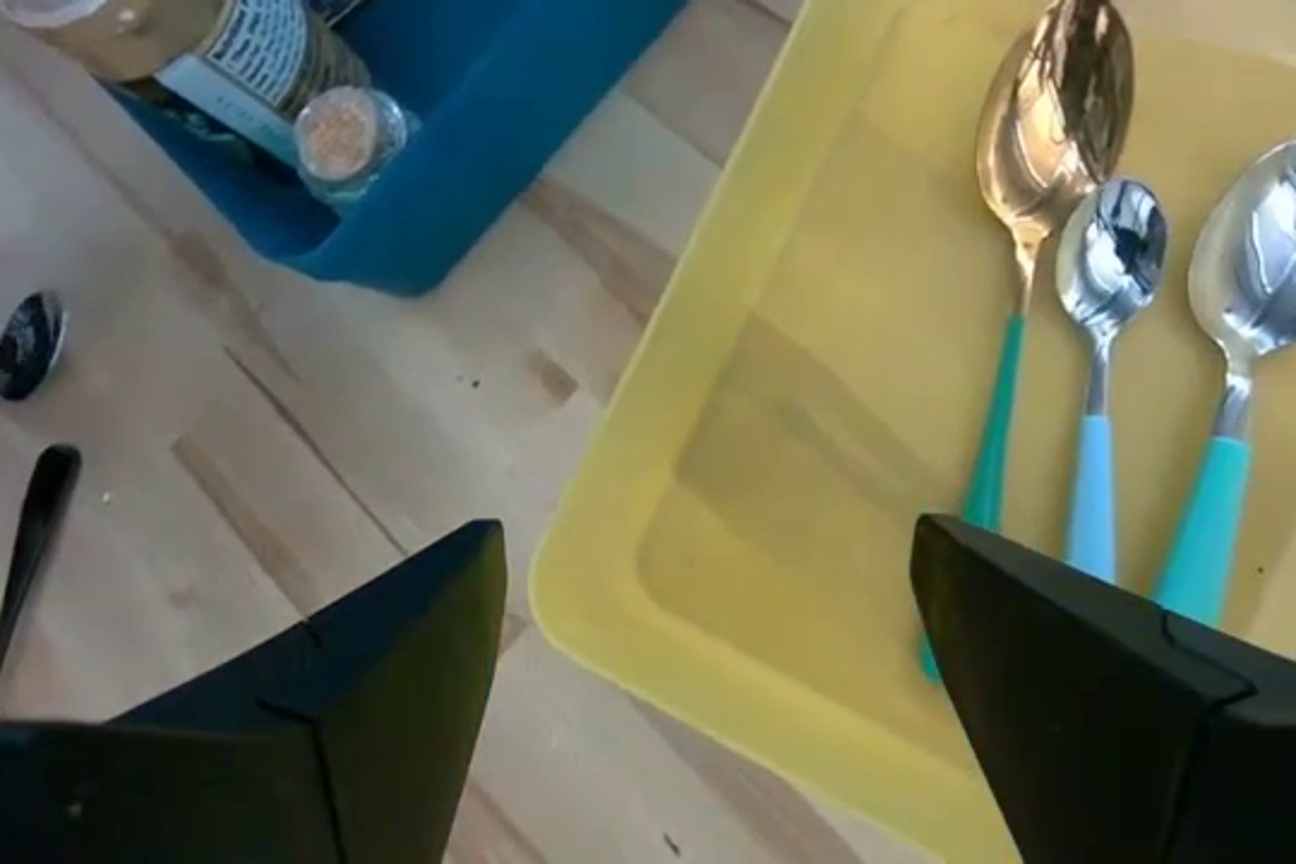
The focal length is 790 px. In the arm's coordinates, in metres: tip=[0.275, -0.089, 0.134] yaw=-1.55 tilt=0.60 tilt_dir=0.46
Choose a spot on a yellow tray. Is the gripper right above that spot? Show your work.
Yellow tray: at (788, 435)
Spot straight below the gripper: (815, 564)
Offset right in the image ~ -0.007 m
Offset up in the image ~ 0.041 m
Image right, in the arm's axes = (cos(yaw), sin(yaw)) = (cos(-1.55), sin(-1.55)) = (0.021, -1.000)
Image up, in the arm's axes = (-sin(yaw), cos(yaw)) = (1.000, 0.021)
Move = offset right * image right + offset up * image up = -0.007 * (0.021, -1.000) + 0.041 * (1.000, 0.021) = (0.041, 0.008) m
New position = tip + move = (0.275, -0.089) + (0.041, 0.008) = (0.316, -0.081) m
Distance to move = sqrt(0.041**2 + 0.008**2) = 0.042 m
Lined up (within 0.02 m)? 0.042 >= 0.02, so no
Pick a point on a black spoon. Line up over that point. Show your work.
Black spoon: at (51, 483)
Spot straight below the gripper: (815, 564)
Offset right in the image ~ -0.301 m
Offset up in the image ~ 0.031 m
Image right, in the arm's axes = (cos(yaw), sin(yaw)) = (cos(-1.55), sin(-1.55)) = (0.021, -1.000)
Image up, in the arm's axes = (-sin(yaw), cos(yaw)) = (1.000, 0.021)
Move = offset right * image right + offset up * image up = -0.301 * (0.021, -1.000) + 0.031 * (1.000, 0.021) = (0.025, 0.302) m
New position = tip + move = (0.275, -0.089) + (0.025, 0.302) = (0.300, 0.213) m
Distance to move = sqrt(0.025**2 + 0.302**2) = 0.303 m
Lined up before the move (within 0.02 m)? 0.303 >= 0.02, so no
